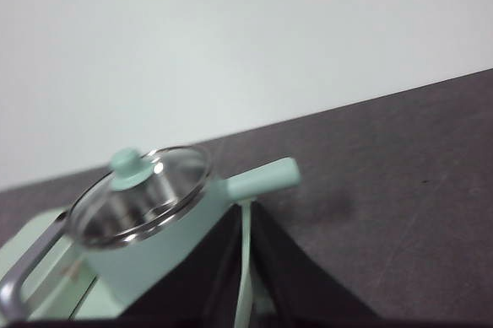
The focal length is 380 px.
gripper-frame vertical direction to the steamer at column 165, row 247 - down
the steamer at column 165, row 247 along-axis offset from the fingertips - 17.2cm
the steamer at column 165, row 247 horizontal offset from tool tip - 7.0cm to the left
